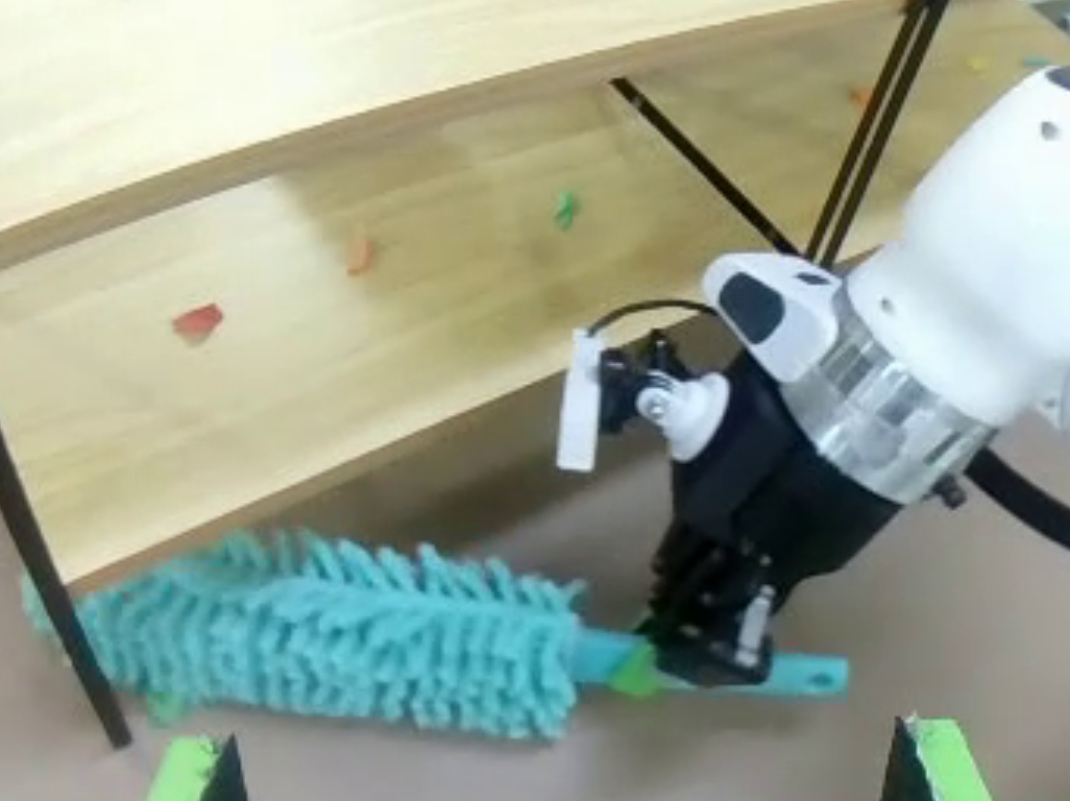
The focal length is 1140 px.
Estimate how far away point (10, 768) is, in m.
0.525
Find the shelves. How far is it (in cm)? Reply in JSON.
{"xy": [602, 1], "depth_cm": 38.8}
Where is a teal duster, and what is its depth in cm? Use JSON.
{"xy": [355, 633], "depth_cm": 53.5}
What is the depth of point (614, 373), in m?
0.458
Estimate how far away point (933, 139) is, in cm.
68.5
